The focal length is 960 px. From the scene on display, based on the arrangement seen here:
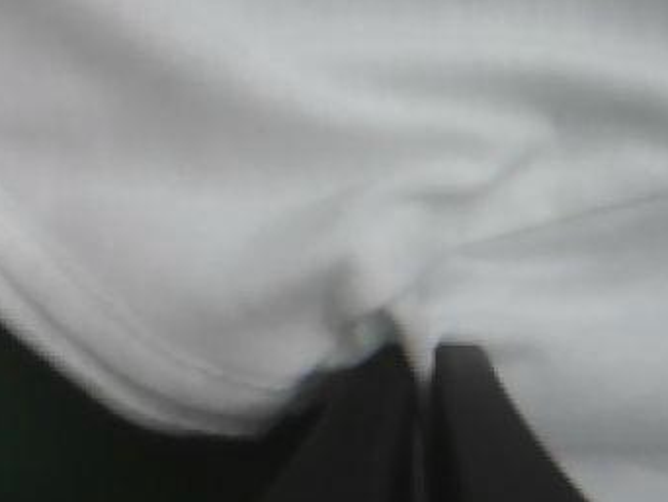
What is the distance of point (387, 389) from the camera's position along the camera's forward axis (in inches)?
4.11

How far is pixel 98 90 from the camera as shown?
4.69 inches

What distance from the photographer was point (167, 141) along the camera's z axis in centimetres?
12.0

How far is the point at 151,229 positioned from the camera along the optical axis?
0.12 m

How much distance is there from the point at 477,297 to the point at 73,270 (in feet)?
0.16

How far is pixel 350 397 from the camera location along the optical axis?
0.10 metres

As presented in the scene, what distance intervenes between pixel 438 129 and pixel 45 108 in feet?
0.16

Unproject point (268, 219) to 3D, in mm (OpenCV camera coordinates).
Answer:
(-8, -4, 120)

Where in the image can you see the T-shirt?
(543, 36)

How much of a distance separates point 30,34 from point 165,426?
1.95 inches

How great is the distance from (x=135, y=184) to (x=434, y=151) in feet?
0.12

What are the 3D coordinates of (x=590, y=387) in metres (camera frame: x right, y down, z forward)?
(0.033, 0.018, 0.124)

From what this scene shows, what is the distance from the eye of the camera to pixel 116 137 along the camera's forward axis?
12.0 cm

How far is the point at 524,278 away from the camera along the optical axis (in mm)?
125

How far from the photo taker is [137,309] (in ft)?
0.39
